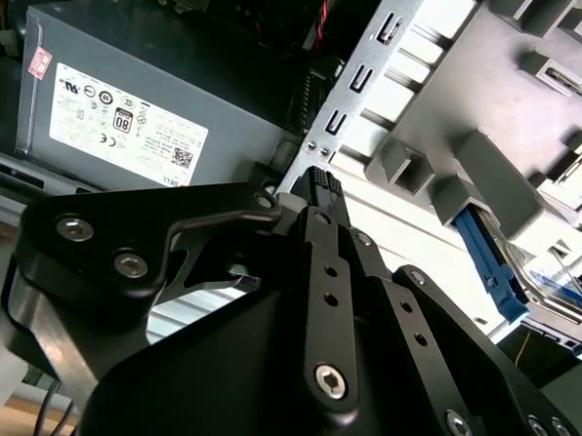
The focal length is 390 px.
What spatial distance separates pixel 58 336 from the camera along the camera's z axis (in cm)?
6.8

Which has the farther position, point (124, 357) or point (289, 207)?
point (289, 207)

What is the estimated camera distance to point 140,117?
0.20 meters

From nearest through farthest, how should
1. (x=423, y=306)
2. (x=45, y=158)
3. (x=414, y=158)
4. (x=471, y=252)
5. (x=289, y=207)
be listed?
(x=423, y=306)
(x=289, y=207)
(x=45, y=158)
(x=471, y=252)
(x=414, y=158)

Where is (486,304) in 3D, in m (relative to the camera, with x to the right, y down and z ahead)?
(0.240, 0.106, 0.466)

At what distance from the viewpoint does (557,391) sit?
1.74 meters

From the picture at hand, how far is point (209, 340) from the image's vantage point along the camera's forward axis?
2.75 inches

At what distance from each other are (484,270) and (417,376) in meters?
0.25

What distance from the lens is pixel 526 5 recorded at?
0.25 metres

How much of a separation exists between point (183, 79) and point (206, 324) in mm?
147

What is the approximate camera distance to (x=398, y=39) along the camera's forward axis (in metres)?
0.16

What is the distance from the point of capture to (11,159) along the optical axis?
20.7 centimetres

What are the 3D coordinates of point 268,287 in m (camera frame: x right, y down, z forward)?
(-0.005, 0.017, 0.093)

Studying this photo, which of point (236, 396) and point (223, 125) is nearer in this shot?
point (236, 396)

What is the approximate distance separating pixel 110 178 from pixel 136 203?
147 millimetres

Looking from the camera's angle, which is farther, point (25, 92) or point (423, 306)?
point (25, 92)

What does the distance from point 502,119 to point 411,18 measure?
23.2 centimetres

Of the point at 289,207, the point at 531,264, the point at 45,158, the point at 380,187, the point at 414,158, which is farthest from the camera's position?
the point at 380,187

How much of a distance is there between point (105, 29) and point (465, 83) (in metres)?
0.27

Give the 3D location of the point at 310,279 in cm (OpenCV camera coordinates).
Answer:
(0.4, 1.4, 8.7)

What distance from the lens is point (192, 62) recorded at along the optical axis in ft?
0.69

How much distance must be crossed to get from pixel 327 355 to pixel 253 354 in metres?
0.01

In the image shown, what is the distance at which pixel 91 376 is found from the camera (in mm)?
62
